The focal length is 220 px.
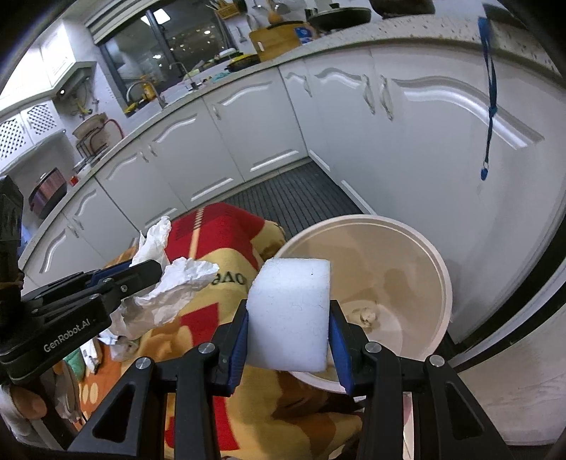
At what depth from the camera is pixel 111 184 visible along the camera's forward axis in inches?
42.96

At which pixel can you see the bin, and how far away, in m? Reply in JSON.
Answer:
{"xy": [439, 269], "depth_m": 0.238}

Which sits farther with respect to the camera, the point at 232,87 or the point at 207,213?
the point at 232,87

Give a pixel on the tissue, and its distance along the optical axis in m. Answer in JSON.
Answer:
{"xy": [177, 283], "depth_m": 0.124}

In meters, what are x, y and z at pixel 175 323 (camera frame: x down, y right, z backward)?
(0.087, -0.131, -0.229)

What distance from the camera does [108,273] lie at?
0.428 ft

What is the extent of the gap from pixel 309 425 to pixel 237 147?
1.368m

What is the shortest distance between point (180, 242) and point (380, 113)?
519mm

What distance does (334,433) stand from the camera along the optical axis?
23.1 centimetres

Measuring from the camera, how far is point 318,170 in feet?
4.287

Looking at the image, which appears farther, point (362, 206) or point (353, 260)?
point (362, 206)

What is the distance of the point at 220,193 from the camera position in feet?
4.613

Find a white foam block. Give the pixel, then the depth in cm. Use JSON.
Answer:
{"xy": [290, 311], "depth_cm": 10.2}

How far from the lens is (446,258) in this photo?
0.408 metres

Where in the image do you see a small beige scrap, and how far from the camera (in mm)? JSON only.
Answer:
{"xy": [364, 313], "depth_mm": 443}

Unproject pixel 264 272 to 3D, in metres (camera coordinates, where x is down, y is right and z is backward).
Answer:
(0.011, -0.011, -0.115)

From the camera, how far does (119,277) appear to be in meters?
0.118

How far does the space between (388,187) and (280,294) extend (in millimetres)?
595

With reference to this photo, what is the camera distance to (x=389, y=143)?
44.9 centimetres

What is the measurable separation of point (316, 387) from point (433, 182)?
42.7cm

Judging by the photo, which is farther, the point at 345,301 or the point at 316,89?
the point at 316,89
